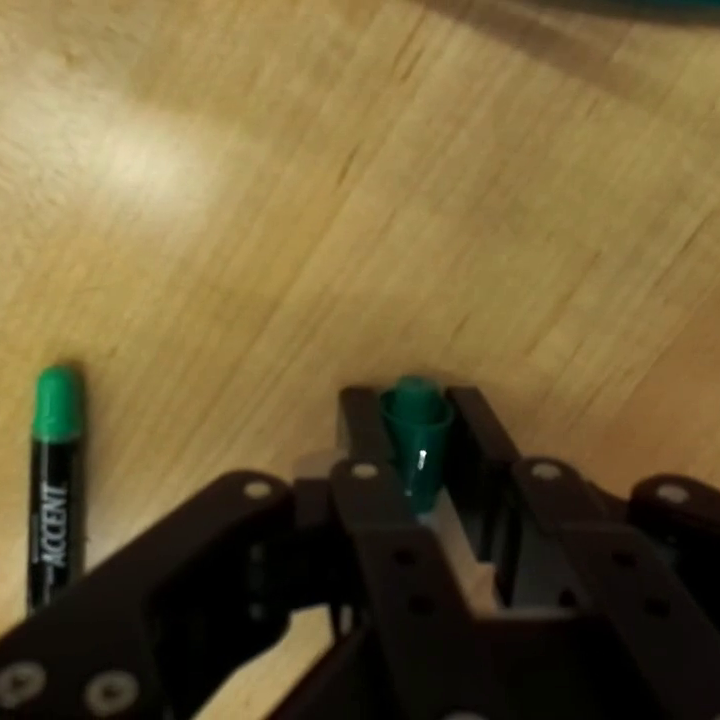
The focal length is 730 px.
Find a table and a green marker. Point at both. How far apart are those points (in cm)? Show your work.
Table: at (243, 201), depth ≈ 15.7 cm
Green marker: at (419, 445), depth ≈ 15.3 cm
Gap in the image plane ≈ 6.4 cm
Depth gap = 15.7 - 15.3 = 0.4 cm
Straight-line distance = √(gap in the image plane² + depth gap²) = √(6.4² + 0.4²) = 6.4 cm
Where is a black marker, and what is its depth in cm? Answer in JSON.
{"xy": [55, 500], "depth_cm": 16.5}
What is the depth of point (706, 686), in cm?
7.3
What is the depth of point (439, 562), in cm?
9.5
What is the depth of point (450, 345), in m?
0.17
